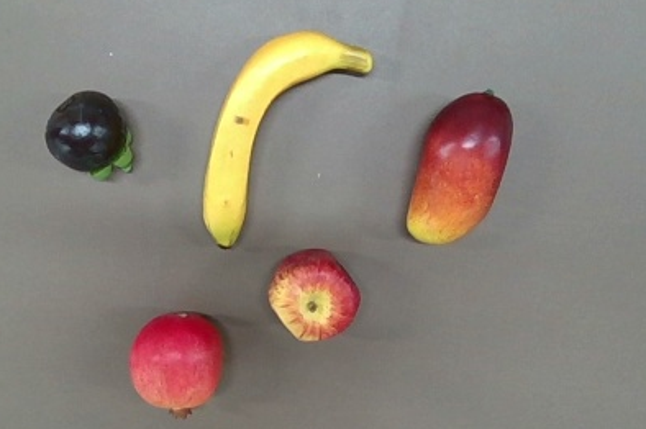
Should I advise someone starting from the mango to search to the right in the image for the dark plum?
No
If crop_x is updated from the mango's center x to the plain red fruit at pixel (x=179, y=364)'s center x, does the crop move toward the right or left?
Left
An arrow drawn on the photo from the apple to the dark plum points which way horizontally, left or right?
Left
If a pointer landed on the apple when it was meant for the plain red fruit at pixel (x=179, y=364), which direction would correct it, right or left?
Left
